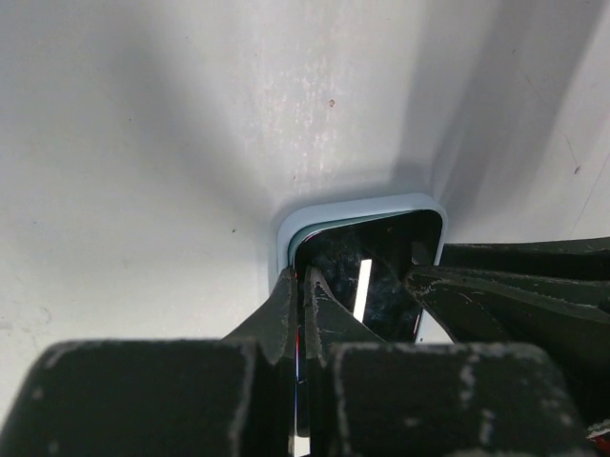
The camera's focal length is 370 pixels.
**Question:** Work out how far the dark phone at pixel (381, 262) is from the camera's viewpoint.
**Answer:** about 16.4 cm

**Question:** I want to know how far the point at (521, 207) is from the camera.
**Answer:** about 18.9 cm

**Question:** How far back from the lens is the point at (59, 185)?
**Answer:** about 11.7 cm

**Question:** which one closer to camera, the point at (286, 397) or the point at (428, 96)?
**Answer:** the point at (286, 397)

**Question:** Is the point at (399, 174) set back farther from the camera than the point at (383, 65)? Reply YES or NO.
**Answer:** YES

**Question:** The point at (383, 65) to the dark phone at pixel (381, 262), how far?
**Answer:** about 8.0 cm

